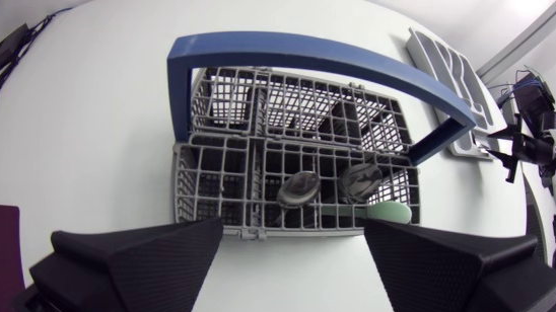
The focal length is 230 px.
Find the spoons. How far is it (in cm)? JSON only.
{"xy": [301, 187], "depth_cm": 15.4}
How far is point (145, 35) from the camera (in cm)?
31.9
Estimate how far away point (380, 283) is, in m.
0.283
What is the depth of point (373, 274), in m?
0.285
